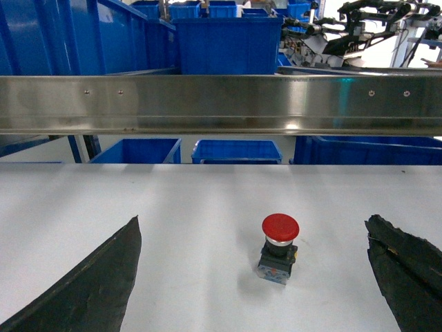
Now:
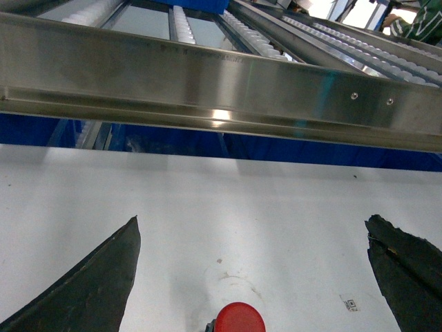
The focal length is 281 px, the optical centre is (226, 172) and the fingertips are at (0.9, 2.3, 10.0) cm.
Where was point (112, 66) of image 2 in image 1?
[194, 96]
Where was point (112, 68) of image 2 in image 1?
[195, 97]
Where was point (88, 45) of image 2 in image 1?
[181, 85]
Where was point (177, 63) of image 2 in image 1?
[239, 89]
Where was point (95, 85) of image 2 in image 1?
[185, 110]
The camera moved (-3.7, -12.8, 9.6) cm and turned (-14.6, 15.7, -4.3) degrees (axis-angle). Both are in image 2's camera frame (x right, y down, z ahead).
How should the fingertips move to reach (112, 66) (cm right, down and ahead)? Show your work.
Match in image 1: (194, 96)
Lens distortion: small
Without the rotation = (194, 96) rotated by (14.6, -15.7, 4.3) degrees = (112, -4)
Shift in y = -4 - 66 = -70 px
Pixels from centre = -4 - 172 = -176 px
Depth = (focal length · move down - pixels from centre · move ahead) / shift = (281 · (-12.8) - (-176) · 9.6) / (-70) = (-3596.8 - (-1689.6)) / (-70) = -1907.2 / (-70) = 27.2 cm
Right of the camera ≈ -11.2 cm
Down from the camera ≈ -10.4 cm
From the fingertips = (right, down, depth) - fingertips = (-11.2, -10.4, 27.2) - (0.9, 2.3, 10.0) = (-12.1, -12.7, 17.2) cm
Between the fingers? no
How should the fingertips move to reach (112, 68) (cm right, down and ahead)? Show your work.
Match in image 1: (195, 97)
Lens distortion: small
Without the rotation = (195, 97) rotated by (14.6, -15.7, 4.3) degrees = (113, -3)
Shift in y = -3 - 68 = -71 px
Pixels from centre = -3 - 172 = -175 px
Depth = (focal length · move down - pixels from centre · move ahead) / shift = (281 · (-12.8) - (-175) · 9.6) / (-71) = (-3596.8 - (-1680)) / (-71) = -1916.8 / (-71) = 27.0 cm
Right of the camera = (x - centre x) · depth / focal length = (112 - 226) · 27.0 / 281 = -11.0 cm
Down from the camera = (y - centre y) · depth / focal length = (68 - 172) · 27.0 / 281 = -10.0 cm
From the fingertips = (right, down, depth) - fingertips = (-11.0, -10.0, 27.0) - (0.9, 2.3, 10.0) = (-11.9, -12.3, 17.0) cm
Between the fingers? no
